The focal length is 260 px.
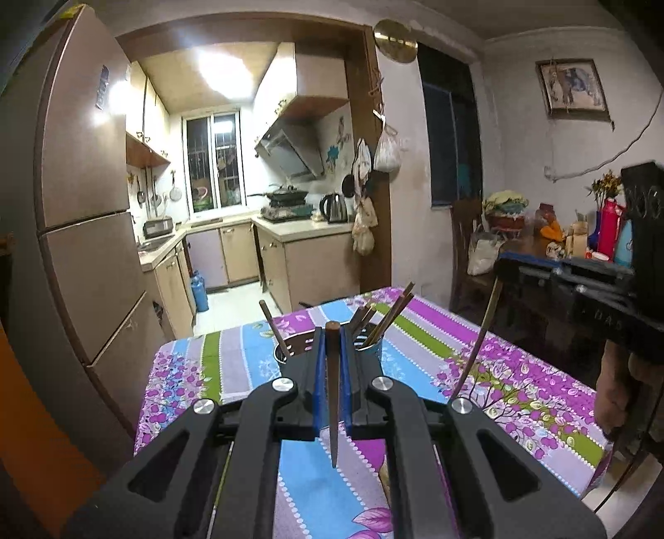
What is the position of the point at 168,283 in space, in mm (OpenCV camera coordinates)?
(-1070, 61, 1408)

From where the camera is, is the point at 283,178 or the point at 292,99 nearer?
the point at 292,99

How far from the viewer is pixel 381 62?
109.7cm

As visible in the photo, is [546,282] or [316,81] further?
[316,81]

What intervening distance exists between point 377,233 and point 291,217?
0.81 m

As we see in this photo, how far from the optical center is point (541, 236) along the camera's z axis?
137.3cm

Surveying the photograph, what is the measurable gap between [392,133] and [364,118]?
21.3 cm

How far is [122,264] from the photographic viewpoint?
664 mm

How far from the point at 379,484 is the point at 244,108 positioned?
11.800 ft

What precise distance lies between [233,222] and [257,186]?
70.5 cm

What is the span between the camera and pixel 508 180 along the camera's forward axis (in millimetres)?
1746

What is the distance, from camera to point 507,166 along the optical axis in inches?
67.66

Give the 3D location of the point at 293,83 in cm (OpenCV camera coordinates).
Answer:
(-24.7, -118.0, 124.1)

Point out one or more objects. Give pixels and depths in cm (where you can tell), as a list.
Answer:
- brown chopstick (333,398)
- blue utensil holder (371,353)
- striped floral cloth (436,344): 50.5 cm
- wooden chair (469,248): 167.4 cm

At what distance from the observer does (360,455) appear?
285mm

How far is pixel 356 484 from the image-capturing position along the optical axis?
0.787ft

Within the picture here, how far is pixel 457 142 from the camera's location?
5.350 ft

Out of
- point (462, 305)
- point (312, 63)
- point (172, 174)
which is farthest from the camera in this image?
point (172, 174)
